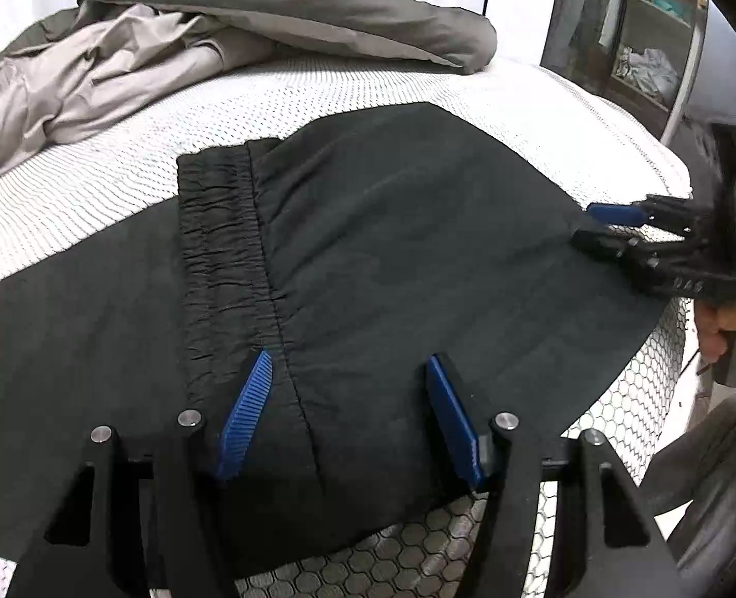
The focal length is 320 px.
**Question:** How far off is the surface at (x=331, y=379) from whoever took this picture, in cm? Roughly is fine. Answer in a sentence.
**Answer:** The distance between the lens and the surface at (x=331, y=379) is 13 cm.

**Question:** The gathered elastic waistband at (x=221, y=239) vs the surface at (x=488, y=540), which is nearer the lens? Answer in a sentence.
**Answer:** The nearer to the camera, of the gathered elastic waistband at (x=221, y=239) and the surface at (x=488, y=540), is the surface at (x=488, y=540).

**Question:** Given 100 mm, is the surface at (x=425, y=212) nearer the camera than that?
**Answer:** no

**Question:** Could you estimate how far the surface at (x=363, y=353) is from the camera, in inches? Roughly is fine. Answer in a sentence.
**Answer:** The estimated depth of the surface at (x=363, y=353) from the camera is 6 in.

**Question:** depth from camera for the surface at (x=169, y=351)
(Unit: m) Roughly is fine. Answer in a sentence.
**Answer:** Seen from the camera, the surface at (x=169, y=351) lies at a depth of 0.14 m.

